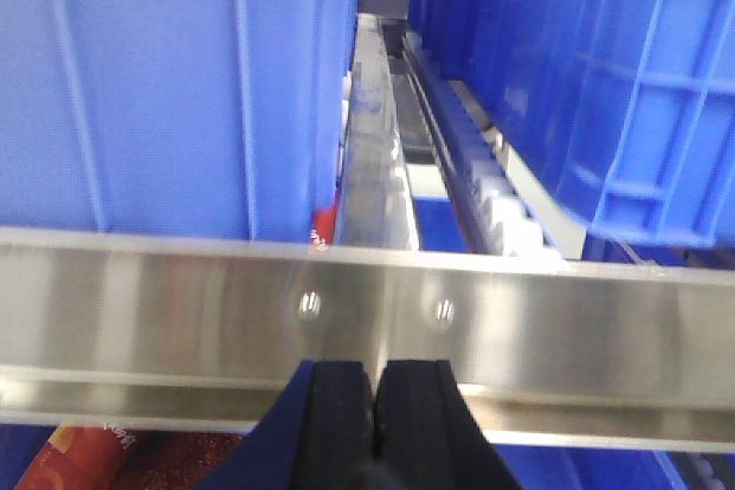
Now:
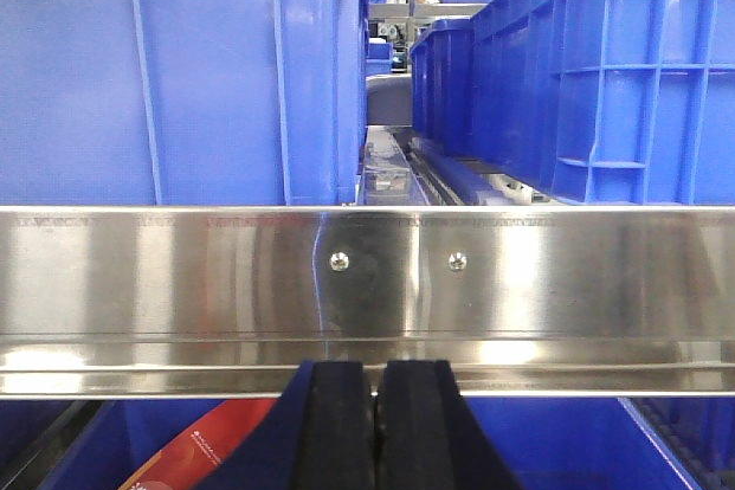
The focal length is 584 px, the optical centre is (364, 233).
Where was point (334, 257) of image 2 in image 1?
[306, 300]
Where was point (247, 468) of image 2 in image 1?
on the gripper
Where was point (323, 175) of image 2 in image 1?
[298, 200]
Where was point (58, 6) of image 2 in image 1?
out of view
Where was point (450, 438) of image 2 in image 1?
on the gripper
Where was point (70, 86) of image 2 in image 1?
out of view
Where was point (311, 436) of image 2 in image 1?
on the gripper
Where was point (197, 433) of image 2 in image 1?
hidden
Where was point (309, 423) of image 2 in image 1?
on the gripper
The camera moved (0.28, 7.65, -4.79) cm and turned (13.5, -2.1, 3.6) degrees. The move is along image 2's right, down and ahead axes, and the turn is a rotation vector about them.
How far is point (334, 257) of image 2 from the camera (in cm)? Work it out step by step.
In image 1: (306, 300)
Lens distortion: small
With the camera's turn undone = (306, 300) rotated by (-13.5, 2.1, -3.6) degrees = (334, 449)
Shift in y = 449 - 257 = 192 px
Pixels from centre = 449 - 233 = 216 px
Depth = (focal length * move down - pixels from centre * move ahead) / shift = (584 * 7.65 - 216 * (-4.79)) / 192 = (4467.6 - (-1034.64)) / 192 = 5502.24 / 192 = 28.7 cm
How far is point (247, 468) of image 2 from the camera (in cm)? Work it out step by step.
In image 1: it moves with the camera, so can't triangulate
Depth by eye ≈ 7.9 cm
